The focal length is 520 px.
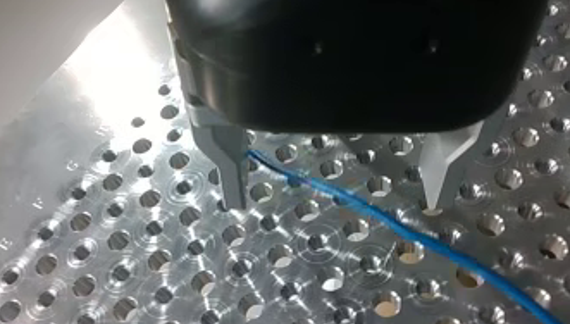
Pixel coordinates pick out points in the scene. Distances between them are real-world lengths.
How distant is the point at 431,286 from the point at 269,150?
8.3 cm

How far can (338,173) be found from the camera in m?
0.201

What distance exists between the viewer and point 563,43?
8.46 inches

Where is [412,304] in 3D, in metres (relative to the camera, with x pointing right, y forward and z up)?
(0.041, 0.167, -0.046)

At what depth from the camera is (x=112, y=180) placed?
219mm

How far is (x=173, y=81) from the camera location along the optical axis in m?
0.246

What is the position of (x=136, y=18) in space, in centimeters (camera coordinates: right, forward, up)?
(-7.7, 27.8, 7.5)

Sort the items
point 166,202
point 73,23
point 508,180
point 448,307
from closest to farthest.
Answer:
point 448,307
point 508,180
point 166,202
point 73,23

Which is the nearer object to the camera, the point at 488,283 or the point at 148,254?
the point at 488,283

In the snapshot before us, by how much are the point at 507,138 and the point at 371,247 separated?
67 millimetres

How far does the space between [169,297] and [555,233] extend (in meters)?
0.133

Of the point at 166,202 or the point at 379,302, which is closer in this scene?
the point at 379,302

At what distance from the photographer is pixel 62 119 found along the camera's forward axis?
245 millimetres

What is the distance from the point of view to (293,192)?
199 mm

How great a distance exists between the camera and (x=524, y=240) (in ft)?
0.562

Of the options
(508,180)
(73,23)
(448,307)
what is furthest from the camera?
(73,23)

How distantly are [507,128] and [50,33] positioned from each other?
0.241 meters

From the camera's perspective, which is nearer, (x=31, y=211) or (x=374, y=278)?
(x=374, y=278)

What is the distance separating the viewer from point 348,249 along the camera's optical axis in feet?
0.595

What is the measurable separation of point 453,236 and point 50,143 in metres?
0.176

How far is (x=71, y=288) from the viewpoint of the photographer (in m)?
0.193

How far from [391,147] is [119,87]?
5.19 inches

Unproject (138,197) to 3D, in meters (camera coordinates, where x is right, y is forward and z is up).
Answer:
(-0.059, 0.211, -0.014)
